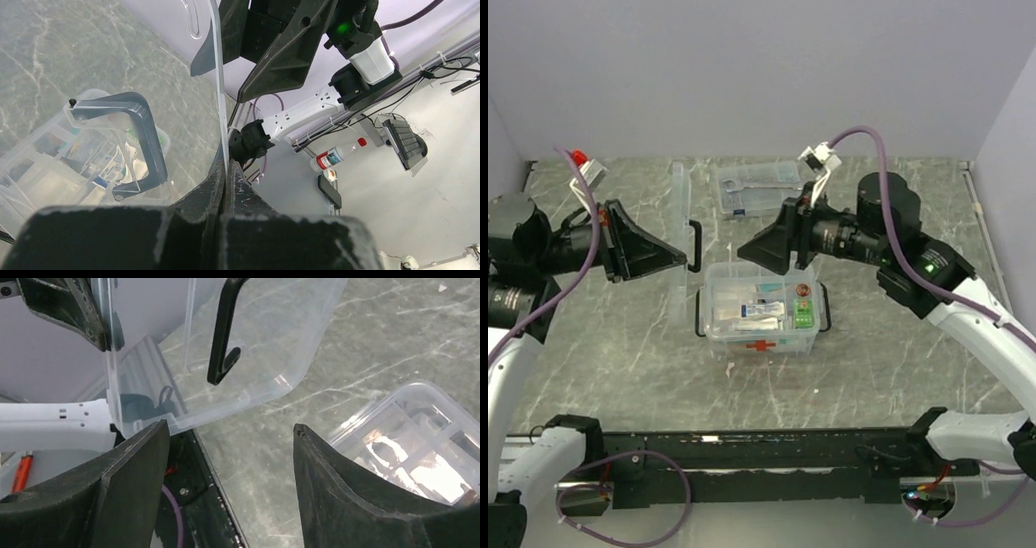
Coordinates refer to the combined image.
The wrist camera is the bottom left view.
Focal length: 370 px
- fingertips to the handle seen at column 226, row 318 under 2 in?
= no
